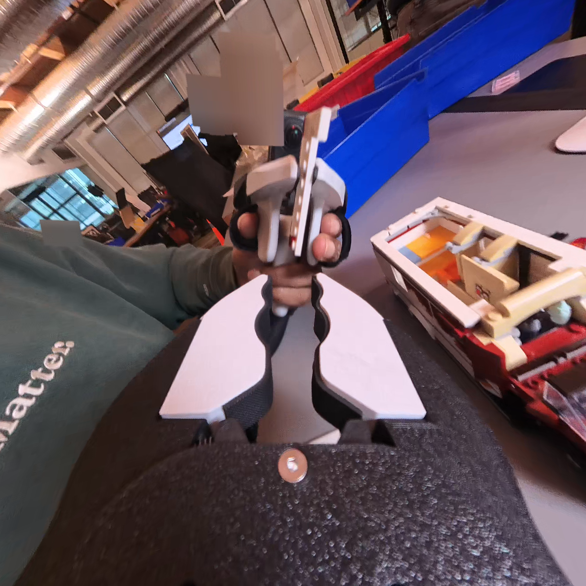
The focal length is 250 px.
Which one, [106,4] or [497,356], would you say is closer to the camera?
[497,356]

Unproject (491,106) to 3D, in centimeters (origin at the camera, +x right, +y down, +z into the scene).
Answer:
(32.7, -30.6, 40.4)

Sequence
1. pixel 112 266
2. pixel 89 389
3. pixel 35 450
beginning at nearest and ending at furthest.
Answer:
pixel 35 450 → pixel 89 389 → pixel 112 266

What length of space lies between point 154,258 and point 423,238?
327 millimetres

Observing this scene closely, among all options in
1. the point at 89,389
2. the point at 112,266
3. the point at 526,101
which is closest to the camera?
the point at 89,389

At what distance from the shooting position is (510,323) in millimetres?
113

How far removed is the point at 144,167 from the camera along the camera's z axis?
101.4 centimetres

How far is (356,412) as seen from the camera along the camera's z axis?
6.5 centimetres

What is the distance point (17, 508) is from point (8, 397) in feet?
0.239

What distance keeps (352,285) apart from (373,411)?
0.230 metres

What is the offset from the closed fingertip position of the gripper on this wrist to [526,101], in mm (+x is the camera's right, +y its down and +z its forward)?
(344, -274, 219)

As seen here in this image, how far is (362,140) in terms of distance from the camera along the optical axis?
0.354m

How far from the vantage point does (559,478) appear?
11.8cm

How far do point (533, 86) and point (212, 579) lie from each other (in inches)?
24.96

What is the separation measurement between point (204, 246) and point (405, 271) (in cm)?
379.7

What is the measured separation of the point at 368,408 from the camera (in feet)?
0.210

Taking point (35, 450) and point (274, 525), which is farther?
point (35, 450)

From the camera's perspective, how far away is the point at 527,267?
0.474ft

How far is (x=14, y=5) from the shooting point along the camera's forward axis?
2.298 metres

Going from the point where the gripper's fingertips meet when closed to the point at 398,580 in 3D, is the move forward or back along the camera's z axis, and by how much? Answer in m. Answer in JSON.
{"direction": "back", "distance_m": 0.107}

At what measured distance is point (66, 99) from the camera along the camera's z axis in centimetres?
415.3

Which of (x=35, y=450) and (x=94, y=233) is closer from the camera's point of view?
(x=35, y=450)

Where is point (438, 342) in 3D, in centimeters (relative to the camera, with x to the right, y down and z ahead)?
(11.0, 3.7, 18.7)

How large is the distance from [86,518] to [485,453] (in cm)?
8.2

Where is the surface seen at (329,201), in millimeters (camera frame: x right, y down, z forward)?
(22, -57, 153)

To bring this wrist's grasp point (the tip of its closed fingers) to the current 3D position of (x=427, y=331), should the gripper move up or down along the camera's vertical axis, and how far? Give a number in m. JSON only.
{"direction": "down", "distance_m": 0.037}

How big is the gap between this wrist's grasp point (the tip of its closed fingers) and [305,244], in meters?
0.048
